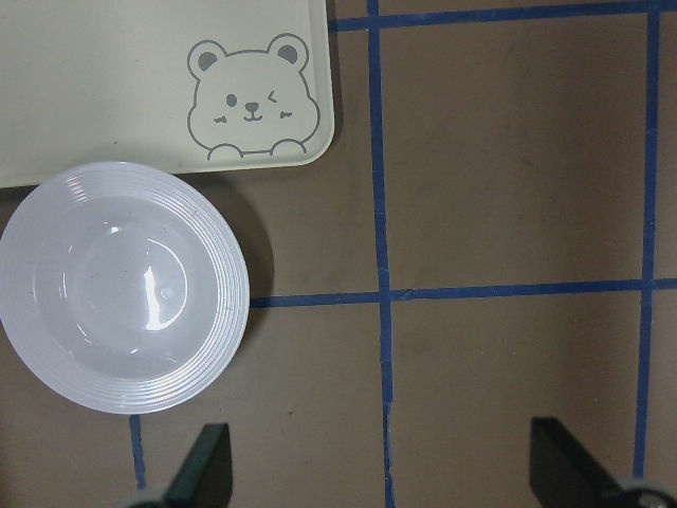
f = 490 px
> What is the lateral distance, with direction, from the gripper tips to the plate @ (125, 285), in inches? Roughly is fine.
Roughly 8 inches to the left for the plate @ (125, 285).
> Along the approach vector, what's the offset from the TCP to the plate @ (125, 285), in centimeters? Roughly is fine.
Approximately 29 centimeters.
